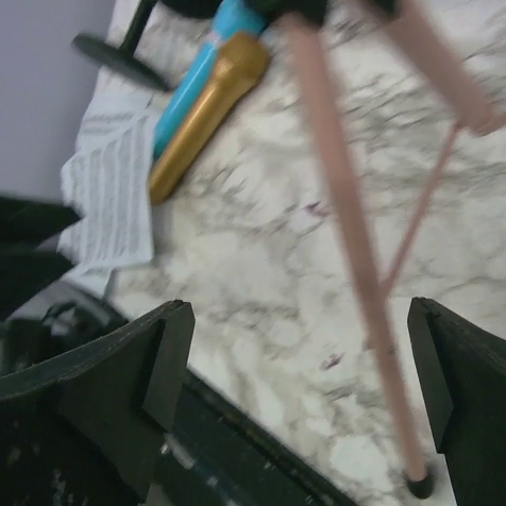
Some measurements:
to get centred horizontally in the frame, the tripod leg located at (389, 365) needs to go left.
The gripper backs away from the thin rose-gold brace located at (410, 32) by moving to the left.
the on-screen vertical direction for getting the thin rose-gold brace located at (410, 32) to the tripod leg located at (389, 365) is down
